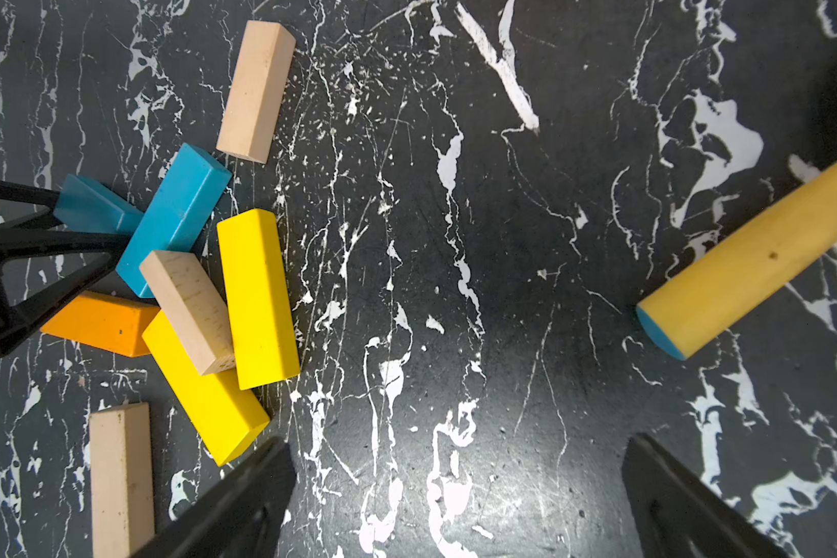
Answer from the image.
The length of the tan block at (255,98) is about 7.7 centimetres.
Looking through the camera, the yellow toy shovel is about 12.1 centimetres away.
